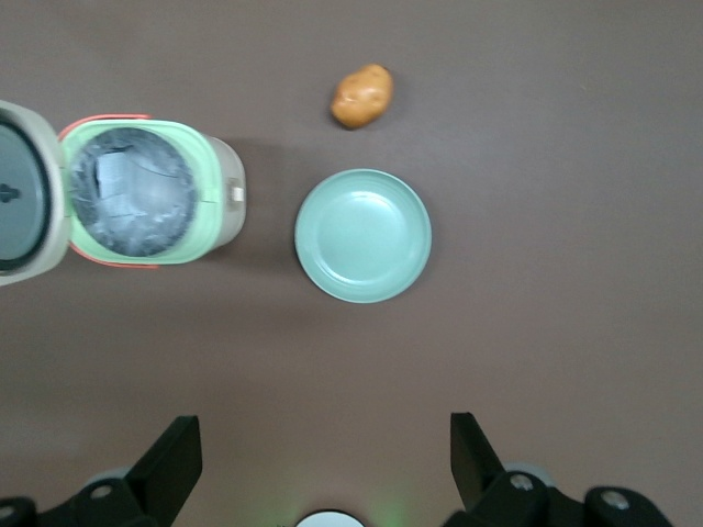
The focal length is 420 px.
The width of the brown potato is 6.4 centimetres.
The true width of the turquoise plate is 20.0 centimetres.
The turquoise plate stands 2.0 centimetres high.
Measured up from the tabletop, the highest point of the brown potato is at 5.5 centimetres.
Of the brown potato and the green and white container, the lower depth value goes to the green and white container.
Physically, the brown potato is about 9.3 centimetres in length.
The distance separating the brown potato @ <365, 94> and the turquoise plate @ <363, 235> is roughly 19.8 centimetres.
